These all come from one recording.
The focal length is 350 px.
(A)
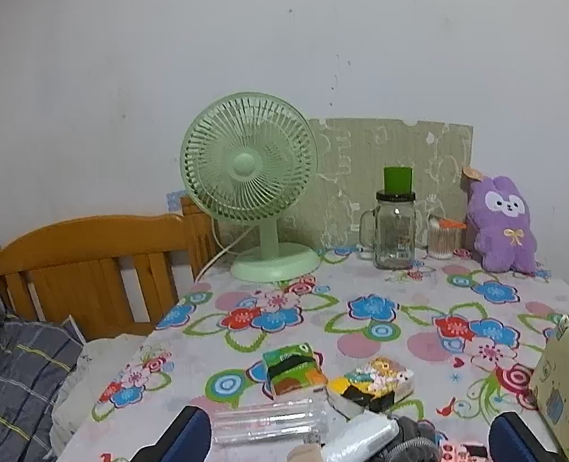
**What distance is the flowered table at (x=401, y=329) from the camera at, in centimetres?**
41.3

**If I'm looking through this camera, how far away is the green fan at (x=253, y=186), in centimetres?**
52.9

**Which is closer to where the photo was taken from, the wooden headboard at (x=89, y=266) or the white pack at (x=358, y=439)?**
white pack

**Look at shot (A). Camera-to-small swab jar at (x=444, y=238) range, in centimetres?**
63.8

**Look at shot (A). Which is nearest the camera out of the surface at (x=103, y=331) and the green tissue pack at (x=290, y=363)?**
green tissue pack at (x=290, y=363)

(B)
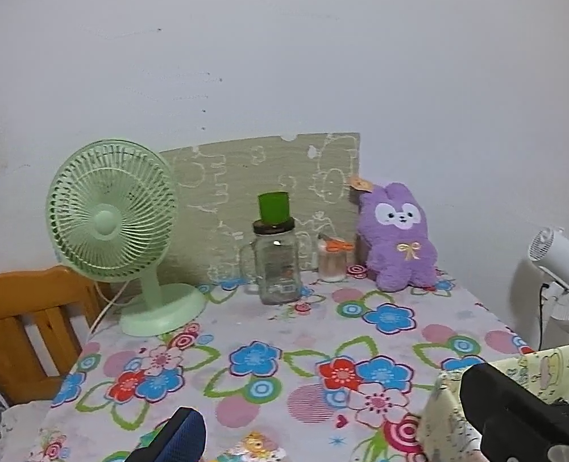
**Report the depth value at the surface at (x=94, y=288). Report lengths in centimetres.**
65.5

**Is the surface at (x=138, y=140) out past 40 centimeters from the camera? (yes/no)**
Yes

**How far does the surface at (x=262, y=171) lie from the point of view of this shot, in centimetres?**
67.9

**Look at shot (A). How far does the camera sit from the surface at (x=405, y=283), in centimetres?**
54.9

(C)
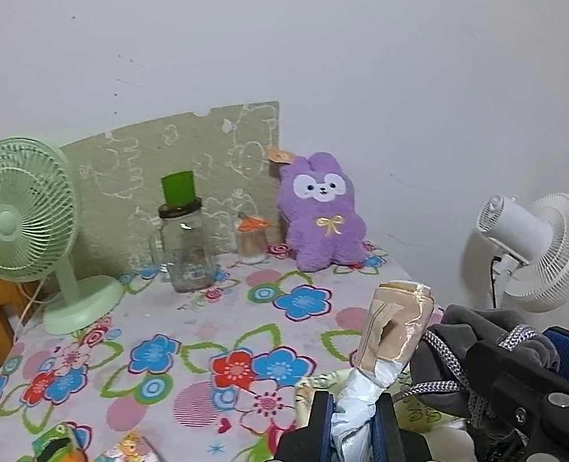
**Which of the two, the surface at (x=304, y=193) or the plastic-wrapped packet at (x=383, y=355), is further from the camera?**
surface at (x=304, y=193)

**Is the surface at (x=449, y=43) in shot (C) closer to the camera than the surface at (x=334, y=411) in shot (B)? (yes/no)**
No

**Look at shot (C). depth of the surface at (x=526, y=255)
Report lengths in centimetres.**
60.7

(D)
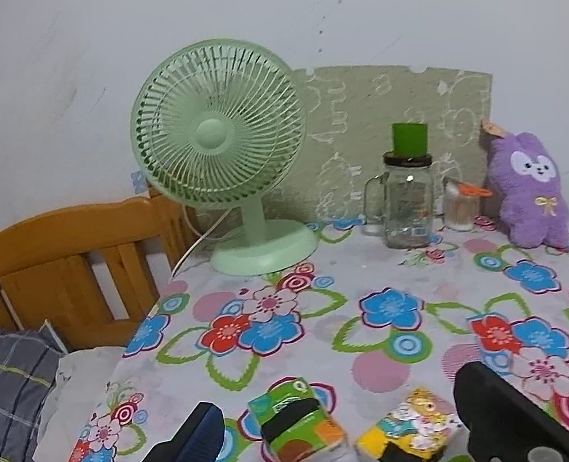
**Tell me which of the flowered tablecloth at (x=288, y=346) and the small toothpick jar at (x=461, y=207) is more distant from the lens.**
small toothpick jar

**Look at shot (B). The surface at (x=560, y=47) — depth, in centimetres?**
61.9

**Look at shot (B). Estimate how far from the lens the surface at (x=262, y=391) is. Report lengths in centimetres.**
38.5

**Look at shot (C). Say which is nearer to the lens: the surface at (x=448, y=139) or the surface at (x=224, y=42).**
surface at (x=224, y=42)

